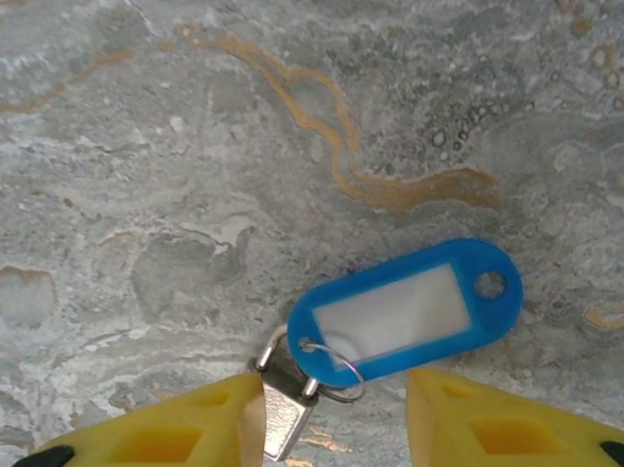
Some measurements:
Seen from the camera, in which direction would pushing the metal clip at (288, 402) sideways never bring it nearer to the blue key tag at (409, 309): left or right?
left
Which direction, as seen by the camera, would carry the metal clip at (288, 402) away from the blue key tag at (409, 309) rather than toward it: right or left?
left
